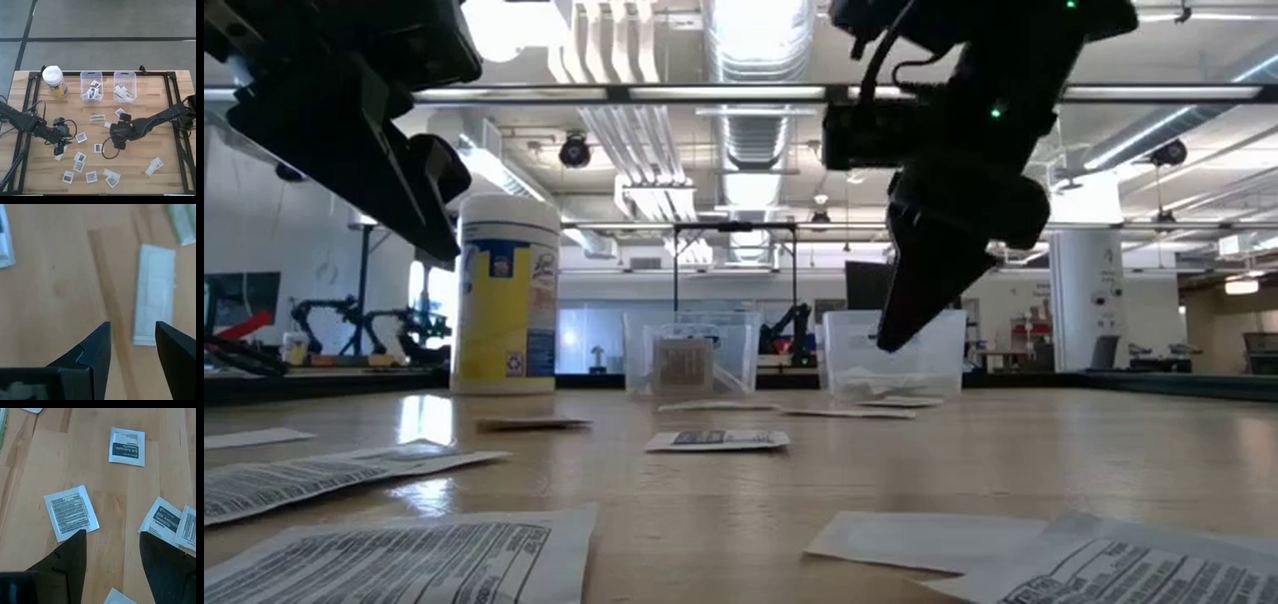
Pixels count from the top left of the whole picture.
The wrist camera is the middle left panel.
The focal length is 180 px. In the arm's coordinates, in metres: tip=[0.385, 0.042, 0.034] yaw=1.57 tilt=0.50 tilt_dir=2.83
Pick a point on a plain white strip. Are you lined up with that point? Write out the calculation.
Plain white strip: at (154, 293)
Going straight down, the gripper lands at: (124, 328)
Error right in the image ≈ 0.028 m
Error up in the image ≈ 0.031 m
Image right, in the arm's axes = (cos(yaw), sin(yaw)) = (cos(1.57), sin(1.57)) = (0.001, 1.000)
Image up, in the arm's axes = (-sin(yaw), cos(yaw)) = (-1.000, 0.001)
Move = error right × image right + error up × image up = 0.028 × (0.001, 1.000) + 0.031 × (-1.000, 0.001) = (-0.031, 0.028) m
Goal = tip + move = (0.385, 0.042) + (-0.031, 0.028) = (0.354, 0.070) m
Length of the move = √((-0.031)² + 0.028²) = 0.042 m
Lined up (within 0.02 m)? 0.042 ≥ 0.02, so no
